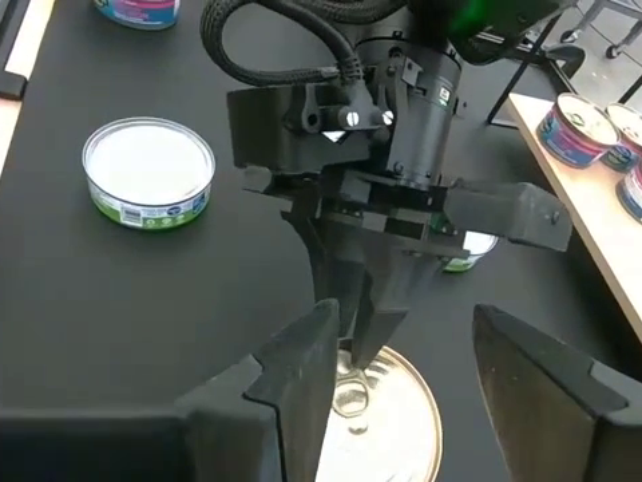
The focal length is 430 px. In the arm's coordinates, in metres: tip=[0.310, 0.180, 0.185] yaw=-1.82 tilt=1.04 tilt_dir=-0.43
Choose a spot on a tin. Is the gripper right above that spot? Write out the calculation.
Tin: at (147, 155)
Going straight down, the gripper lands at: (294, 464)
Offset right in the image: about -0.133 m
Offset up in the image: about 0.185 m
Image right, in the arm's axes = (cos(yaw), sin(yaw)) = (cos(-1.82), sin(-1.82)) = (-0.247, -0.969)
Image up, in the arm's axes = (-sin(yaw), cos(yaw)) = (0.969, -0.247)
Move = offset right * image right + offset up * image up = -0.133 * (-0.247, -0.969) + 0.185 * (0.969, -0.247) = (0.212, 0.083) m
Target = tip + move = (0.310, 0.180) + (0.212, 0.083) = (0.522, 0.263) m
Distance to move = sqrt(0.212^2 + 0.083^2) = 0.228 m
Lined up (within 0.02 m)? 0.228 >= 0.02, so no
